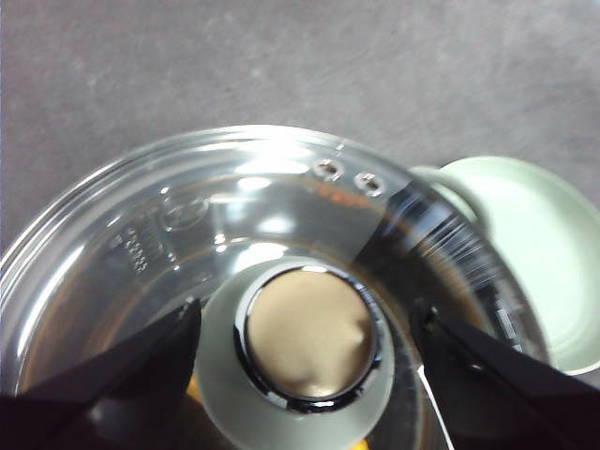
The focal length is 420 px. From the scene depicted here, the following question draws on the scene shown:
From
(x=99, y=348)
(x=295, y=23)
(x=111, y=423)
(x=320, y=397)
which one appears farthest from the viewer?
(x=295, y=23)

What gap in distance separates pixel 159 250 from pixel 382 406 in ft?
0.452

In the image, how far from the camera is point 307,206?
0.770 feet

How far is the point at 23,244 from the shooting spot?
0.176 meters

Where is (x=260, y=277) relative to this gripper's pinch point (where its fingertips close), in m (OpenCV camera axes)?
(-0.015, -0.010, 0.007)

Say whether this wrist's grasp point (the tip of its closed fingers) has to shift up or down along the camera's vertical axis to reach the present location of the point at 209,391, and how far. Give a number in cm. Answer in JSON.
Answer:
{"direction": "down", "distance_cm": 2.6}

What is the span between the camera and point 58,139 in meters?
0.367

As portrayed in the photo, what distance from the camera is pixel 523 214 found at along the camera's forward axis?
41.8 centimetres

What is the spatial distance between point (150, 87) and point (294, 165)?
0.256 meters

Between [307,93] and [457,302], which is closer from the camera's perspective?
[457,302]

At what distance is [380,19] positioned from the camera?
52.9 centimetres

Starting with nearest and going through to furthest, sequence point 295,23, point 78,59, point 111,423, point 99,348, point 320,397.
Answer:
point 111,423 → point 320,397 → point 99,348 → point 78,59 → point 295,23

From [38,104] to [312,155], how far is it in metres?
0.294

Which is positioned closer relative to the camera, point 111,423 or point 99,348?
point 111,423

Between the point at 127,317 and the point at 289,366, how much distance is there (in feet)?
0.420

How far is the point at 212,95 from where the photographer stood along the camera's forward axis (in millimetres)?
422

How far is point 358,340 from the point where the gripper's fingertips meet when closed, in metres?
0.018

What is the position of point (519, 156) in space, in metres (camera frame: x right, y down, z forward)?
(0.229, -0.075, 0.460)

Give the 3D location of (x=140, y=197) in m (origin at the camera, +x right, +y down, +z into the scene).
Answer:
(-0.079, -0.013, 0.203)

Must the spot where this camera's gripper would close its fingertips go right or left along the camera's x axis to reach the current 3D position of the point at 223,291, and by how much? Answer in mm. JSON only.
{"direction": "left", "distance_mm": 30}

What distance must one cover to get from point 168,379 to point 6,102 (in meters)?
0.382

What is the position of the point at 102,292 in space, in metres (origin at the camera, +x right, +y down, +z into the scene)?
(-0.098, 0.032, 0.205)

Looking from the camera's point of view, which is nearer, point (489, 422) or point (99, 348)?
point (489, 422)

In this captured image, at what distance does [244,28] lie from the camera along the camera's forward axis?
0.477 metres

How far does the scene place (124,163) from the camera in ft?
0.673

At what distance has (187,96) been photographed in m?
0.415

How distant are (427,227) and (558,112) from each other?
389 millimetres
